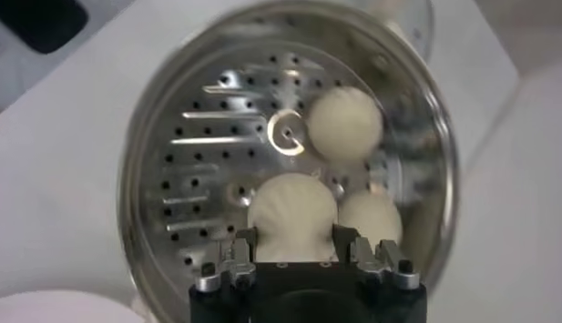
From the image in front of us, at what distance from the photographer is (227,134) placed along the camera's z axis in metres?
0.279

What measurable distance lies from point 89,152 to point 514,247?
615mm

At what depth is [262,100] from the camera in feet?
0.960

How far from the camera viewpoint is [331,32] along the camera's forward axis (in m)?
0.274

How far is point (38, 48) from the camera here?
74.0 centimetres

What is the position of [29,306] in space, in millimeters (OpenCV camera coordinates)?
(-272, 157, 326)

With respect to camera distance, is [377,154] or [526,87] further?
[526,87]

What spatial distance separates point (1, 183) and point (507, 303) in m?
0.697

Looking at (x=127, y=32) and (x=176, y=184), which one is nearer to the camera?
(x=176, y=184)

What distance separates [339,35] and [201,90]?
0.136 meters

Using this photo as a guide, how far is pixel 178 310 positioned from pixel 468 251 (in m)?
0.435

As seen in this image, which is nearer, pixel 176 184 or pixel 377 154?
pixel 176 184

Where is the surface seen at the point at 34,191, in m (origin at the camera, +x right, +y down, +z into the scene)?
(-0.283, 0.034, 0.346)

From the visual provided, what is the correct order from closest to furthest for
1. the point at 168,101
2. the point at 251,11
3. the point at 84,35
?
the point at 251,11 → the point at 168,101 → the point at 84,35

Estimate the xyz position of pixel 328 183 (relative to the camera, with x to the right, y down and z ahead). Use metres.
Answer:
(0.050, 0.023, 0.319)

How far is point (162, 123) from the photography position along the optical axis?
255mm

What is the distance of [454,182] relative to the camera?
0.287 m

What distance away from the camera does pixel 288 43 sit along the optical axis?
29.8 centimetres

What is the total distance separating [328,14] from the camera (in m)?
0.240

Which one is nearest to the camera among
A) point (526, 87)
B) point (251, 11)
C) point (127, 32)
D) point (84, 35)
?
point (251, 11)

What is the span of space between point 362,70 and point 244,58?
0.126m

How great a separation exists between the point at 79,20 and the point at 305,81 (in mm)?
759

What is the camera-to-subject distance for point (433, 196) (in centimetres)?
30.3
